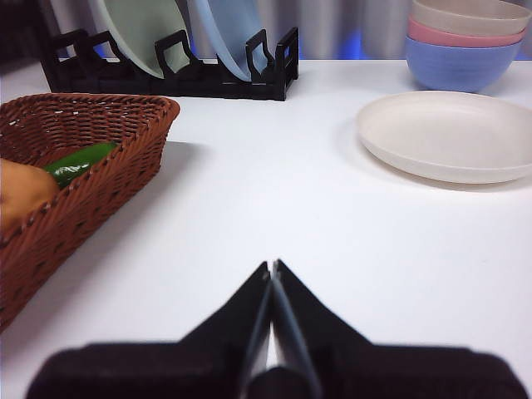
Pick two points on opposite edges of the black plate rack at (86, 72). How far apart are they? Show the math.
Real size ≈ 42.5 cm
Opposite edges: (43, 66), (298, 63)
Size in pixels = √((298 − 43)² + (66 − 63)²) = 255 px
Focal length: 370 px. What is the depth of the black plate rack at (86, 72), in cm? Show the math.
Distance from the camera = focal length × real size / size in pixels = 370 × 42.5 / 255 = 61.7 cm
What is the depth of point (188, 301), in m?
0.25
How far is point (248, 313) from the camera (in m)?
0.09
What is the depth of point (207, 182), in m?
0.38
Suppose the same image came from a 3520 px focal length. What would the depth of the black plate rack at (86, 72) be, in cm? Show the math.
Distance from the camera = focal length × real size / size in pixels = 3520 × 42.5 / 255 = 586.7 cm
